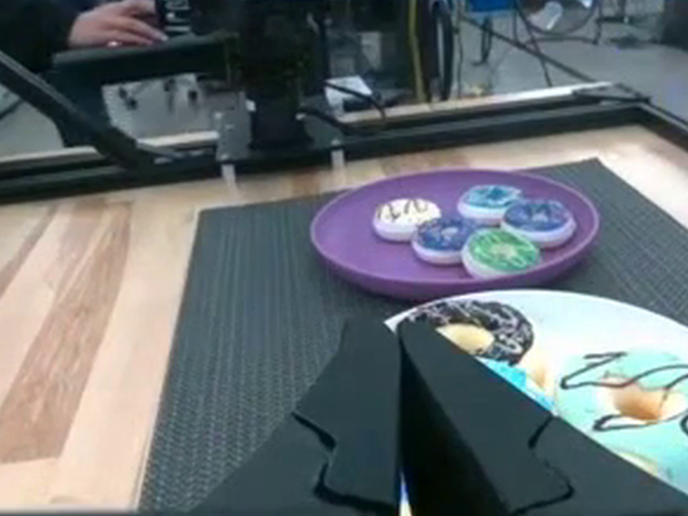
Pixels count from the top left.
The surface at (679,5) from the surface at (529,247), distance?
About 372.2 cm
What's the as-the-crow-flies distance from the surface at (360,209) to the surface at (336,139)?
About 17.6 cm
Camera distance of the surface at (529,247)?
About 49.5 cm
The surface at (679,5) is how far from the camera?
About 366.9 cm
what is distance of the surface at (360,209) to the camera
About 59.8 cm
